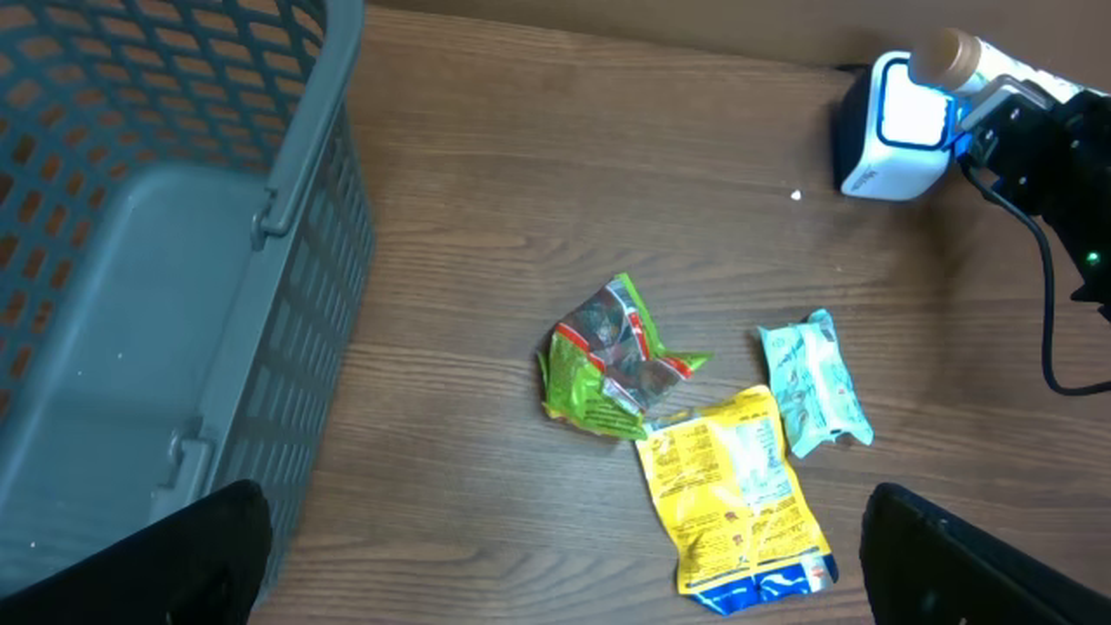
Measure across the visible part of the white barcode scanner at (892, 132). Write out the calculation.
Physical span: about 14.1 cm
Opposite edges: (884, 198), (904, 52)
Apparent span = sqrt((904 - 884)^2 + (198 - 52)^2) = 147 px
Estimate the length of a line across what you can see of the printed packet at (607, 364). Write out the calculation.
Physical span: about 10.4 cm
Opposite edges: (561, 320), (650, 405)
Apparent span = sqrt((650 - 561)^2 + (405 - 320)^2) = 123 px
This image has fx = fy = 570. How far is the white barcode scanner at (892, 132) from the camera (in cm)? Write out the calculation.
Depth = focal length * physical span / apparent span = 570 * 14.1 / 147 = 54.7 cm
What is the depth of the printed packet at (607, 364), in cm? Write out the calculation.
Depth = focal length * physical span / apparent span = 570 * 10.4 / 123 = 48.2 cm
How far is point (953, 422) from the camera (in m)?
0.538
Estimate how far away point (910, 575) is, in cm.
7.7
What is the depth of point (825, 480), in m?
0.512
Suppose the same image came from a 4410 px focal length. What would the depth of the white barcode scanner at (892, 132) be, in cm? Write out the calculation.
Depth = focal length * physical span / apparent span = 4410 * 14.1 / 147 = 423.0 cm
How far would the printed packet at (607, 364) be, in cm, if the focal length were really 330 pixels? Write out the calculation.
Depth = focal length * physical span / apparent span = 330 * 10.4 / 123 = 27.9 cm
